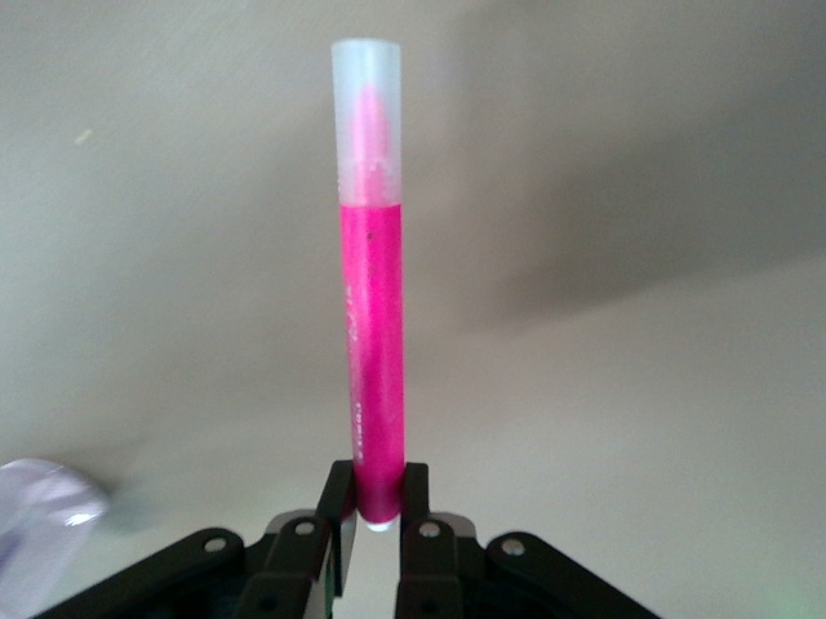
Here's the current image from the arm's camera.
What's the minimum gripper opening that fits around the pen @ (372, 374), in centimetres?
My estimate is 1.4 centimetres.

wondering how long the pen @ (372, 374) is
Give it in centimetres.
Roughly 12.8 centimetres.

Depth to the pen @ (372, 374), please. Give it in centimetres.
It's about 13.0 centimetres away.

